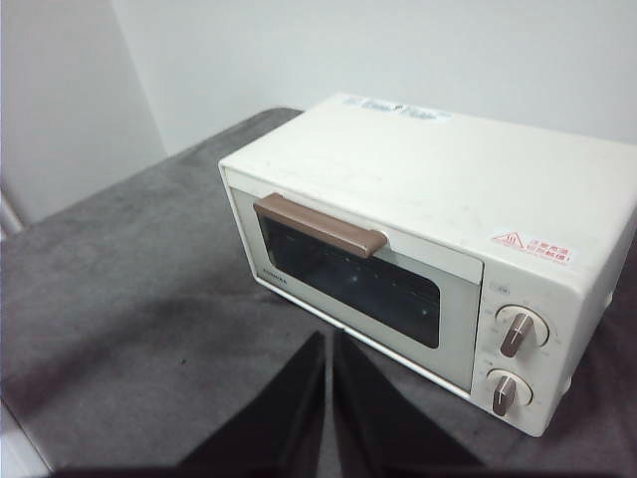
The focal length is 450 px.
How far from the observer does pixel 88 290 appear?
64.1cm

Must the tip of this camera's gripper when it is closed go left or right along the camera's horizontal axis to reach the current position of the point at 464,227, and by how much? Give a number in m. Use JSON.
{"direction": "right", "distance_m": 0.103}

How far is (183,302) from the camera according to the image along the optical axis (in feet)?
1.97

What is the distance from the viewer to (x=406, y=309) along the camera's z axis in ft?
1.35

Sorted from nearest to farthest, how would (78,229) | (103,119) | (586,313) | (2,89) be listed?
(586,313) → (78,229) → (2,89) → (103,119)

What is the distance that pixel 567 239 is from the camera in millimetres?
312

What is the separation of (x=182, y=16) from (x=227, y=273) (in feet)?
2.63

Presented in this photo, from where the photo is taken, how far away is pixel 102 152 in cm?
142.2

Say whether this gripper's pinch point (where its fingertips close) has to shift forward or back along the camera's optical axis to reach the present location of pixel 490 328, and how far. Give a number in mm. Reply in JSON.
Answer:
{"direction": "forward", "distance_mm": 221}

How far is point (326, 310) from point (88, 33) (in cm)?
118.8

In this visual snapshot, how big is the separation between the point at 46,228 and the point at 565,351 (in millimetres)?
809

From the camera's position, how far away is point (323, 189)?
0.41 metres

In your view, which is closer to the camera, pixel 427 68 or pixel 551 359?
pixel 551 359

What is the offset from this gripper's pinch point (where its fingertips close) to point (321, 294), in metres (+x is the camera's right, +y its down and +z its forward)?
(-0.006, 0.034, 0.381)

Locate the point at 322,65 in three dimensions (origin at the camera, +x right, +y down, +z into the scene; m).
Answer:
(-0.007, -0.360, 0.939)

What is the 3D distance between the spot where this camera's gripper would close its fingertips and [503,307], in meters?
0.24

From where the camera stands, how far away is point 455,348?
391 millimetres

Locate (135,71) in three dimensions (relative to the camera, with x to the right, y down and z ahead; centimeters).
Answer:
(-58.6, -51.2, 138.7)

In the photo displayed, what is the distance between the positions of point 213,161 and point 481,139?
0.62 metres

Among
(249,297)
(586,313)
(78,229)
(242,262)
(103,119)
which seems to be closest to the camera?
(586,313)

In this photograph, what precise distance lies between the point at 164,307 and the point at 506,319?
17.29 inches

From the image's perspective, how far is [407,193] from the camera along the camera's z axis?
38.3 centimetres

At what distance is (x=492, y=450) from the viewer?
40.5cm

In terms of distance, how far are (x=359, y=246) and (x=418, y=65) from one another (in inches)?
22.10

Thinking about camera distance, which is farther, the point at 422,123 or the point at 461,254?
the point at 422,123

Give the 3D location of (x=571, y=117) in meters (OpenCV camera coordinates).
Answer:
(0.375, -0.185, 0.690)

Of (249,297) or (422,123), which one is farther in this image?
(249,297)
